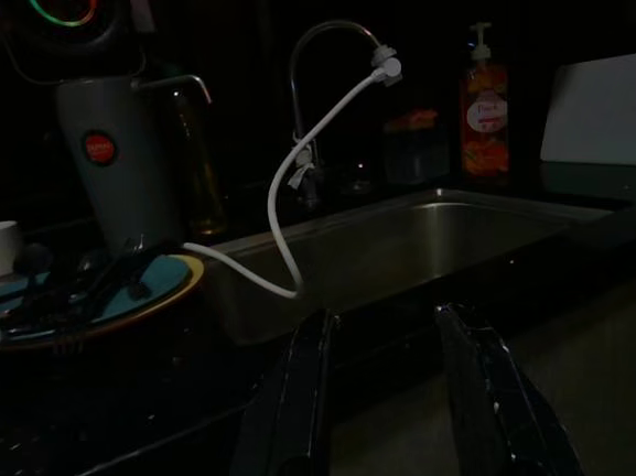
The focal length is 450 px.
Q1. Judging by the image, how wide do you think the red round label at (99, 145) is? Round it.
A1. 4cm

